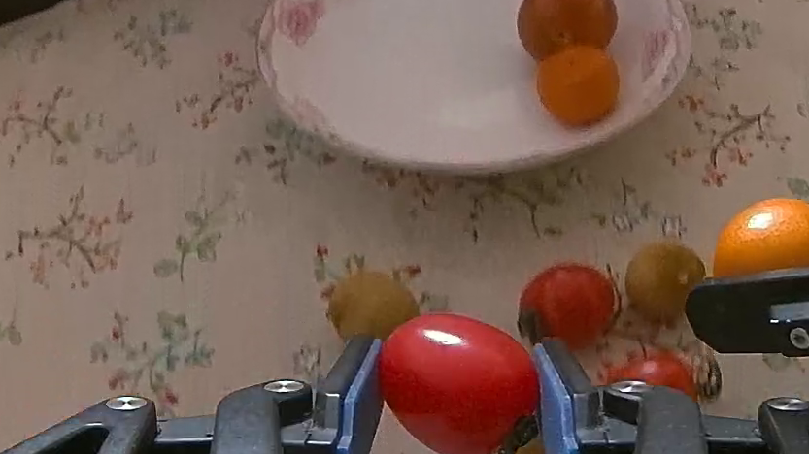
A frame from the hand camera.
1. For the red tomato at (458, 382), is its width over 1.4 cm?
Yes.
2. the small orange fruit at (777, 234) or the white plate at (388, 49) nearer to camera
small orange fruit
